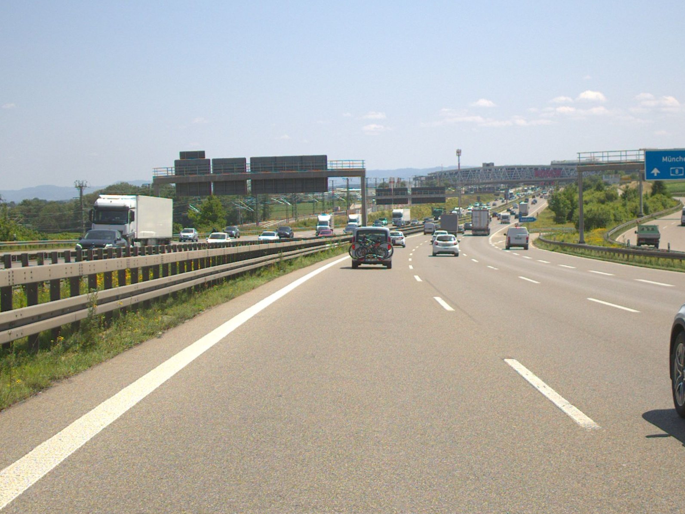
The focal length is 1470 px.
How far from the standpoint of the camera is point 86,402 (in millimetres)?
13404

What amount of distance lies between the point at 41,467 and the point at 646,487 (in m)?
3.87

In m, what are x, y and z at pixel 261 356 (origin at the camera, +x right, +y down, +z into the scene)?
(-1.02, 1.24, 18.46)

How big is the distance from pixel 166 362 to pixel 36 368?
2.12 meters

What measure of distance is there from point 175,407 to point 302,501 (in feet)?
15.3

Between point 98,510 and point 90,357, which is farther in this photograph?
point 90,357

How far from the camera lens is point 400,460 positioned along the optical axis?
10063 millimetres

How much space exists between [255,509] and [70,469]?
1.82 meters

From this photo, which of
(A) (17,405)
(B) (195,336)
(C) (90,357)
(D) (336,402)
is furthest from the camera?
(B) (195,336)

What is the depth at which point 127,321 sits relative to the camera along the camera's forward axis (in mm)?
23486

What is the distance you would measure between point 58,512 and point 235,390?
21.4 feet

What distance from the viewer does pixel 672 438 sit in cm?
1130

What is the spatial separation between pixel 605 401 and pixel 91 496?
259 inches

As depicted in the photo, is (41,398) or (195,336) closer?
(41,398)

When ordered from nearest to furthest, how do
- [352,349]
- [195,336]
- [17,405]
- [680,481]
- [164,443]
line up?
[680,481] → [164,443] → [17,405] → [352,349] → [195,336]

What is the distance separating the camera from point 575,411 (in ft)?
42.5

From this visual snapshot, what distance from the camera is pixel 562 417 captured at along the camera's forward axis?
12577mm

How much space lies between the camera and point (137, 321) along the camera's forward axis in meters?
23.1

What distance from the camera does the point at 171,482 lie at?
9183 mm

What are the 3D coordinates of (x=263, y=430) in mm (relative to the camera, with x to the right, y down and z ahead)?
(-613, 1345, 11507)

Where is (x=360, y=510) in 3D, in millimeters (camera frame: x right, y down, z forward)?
(100, 1406, 8241)

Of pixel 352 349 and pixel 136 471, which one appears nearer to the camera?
pixel 136 471

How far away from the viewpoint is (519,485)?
9.10 m
